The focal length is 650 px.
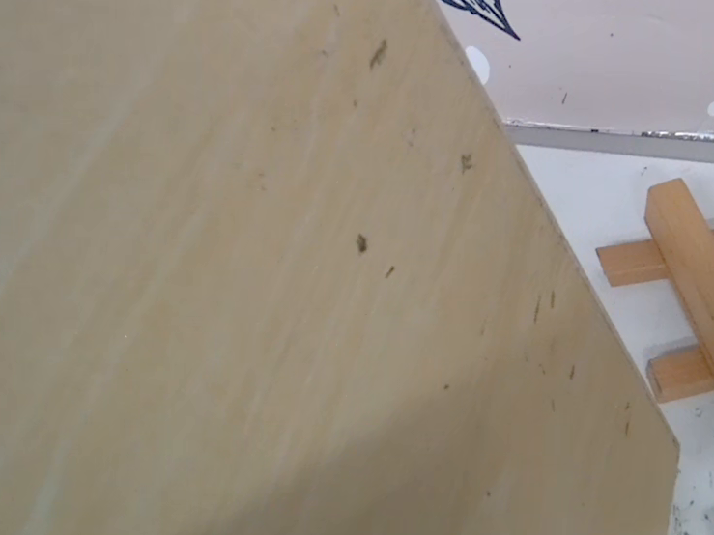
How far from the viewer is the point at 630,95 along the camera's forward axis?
42.3 cm

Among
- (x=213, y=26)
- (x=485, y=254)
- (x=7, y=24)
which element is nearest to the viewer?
(x=7, y=24)

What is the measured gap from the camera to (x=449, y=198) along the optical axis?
14.7cm

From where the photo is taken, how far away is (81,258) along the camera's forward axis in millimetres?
90

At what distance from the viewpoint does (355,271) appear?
4.89 inches

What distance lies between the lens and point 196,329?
0.100 meters

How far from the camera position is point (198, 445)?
0.324ft

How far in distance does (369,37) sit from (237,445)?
3.00 inches

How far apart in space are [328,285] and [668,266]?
26.8 centimetres

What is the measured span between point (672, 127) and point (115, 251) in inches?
16.89

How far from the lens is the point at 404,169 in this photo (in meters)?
0.136

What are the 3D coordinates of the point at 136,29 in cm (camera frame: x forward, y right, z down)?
(9.7, -2.9, -3.0)

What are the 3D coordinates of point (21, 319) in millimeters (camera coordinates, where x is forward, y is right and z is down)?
(84, -38, 6)

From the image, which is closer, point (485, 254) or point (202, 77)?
point (202, 77)

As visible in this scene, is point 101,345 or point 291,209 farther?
point 291,209

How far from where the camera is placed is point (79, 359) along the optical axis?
8.8 cm

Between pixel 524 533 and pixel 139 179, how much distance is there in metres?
0.123

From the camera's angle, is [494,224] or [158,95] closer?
[158,95]

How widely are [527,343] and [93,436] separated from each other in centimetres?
11.0

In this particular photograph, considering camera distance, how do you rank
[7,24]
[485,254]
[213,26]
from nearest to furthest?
[7,24], [213,26], [485,254]

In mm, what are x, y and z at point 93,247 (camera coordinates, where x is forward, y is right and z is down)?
(91, -32, -2)

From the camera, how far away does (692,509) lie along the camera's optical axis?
0.284 metres
